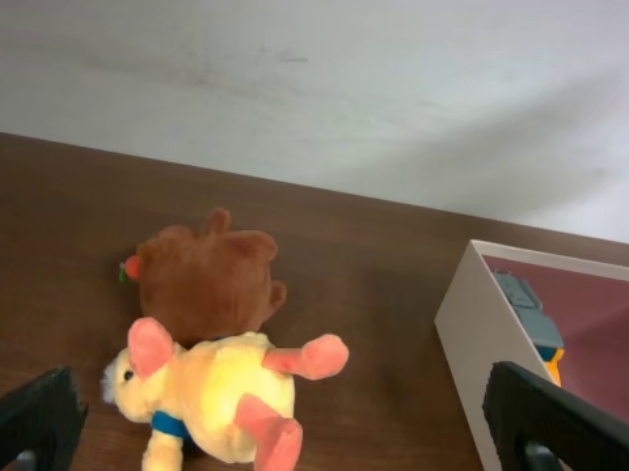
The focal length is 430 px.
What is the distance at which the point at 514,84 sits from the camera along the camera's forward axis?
22.07 inches

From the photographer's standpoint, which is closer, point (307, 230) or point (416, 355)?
point (416, 355)

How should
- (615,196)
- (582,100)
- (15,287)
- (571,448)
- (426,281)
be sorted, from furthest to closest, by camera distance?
(615,196)
(582,100)
(426,281)
(15,287)
(571,448)

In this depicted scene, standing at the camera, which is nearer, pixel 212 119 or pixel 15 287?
pixel 15 287

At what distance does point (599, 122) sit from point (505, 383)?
2.051 ft

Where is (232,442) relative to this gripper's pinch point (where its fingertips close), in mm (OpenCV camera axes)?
(-34, 69, 113)

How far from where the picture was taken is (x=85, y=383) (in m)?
0.27

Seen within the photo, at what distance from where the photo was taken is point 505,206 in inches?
25.43

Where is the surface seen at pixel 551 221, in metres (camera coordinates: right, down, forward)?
(0.354, -0.021, 0.658)

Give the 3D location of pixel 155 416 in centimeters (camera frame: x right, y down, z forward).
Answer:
(-8.9, 10.2, 23.2)

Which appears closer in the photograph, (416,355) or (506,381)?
(506,381)

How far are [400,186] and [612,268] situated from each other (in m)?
0.30

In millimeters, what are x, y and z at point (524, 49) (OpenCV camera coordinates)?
(260, -231, 540)

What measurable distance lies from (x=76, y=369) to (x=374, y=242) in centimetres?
34.4

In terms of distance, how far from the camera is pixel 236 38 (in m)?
0.53

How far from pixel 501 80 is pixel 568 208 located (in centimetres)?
22.6

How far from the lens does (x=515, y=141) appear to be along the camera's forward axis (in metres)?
0.60

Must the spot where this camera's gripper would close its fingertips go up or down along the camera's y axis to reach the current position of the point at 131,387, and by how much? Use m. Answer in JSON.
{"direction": "down", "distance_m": 0.054}

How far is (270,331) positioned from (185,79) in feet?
1.24

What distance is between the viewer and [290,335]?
0.35 metres

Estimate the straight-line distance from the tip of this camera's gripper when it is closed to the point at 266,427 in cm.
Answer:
11.8

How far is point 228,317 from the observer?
0.29 m

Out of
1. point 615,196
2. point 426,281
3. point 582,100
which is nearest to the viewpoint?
point 426,281

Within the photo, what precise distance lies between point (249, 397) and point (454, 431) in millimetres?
168

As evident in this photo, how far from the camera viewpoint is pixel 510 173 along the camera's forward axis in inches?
24.42

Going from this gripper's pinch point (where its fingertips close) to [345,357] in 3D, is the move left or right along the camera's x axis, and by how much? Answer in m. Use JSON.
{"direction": "right", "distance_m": 0.022}

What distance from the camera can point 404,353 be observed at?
0.36 meters
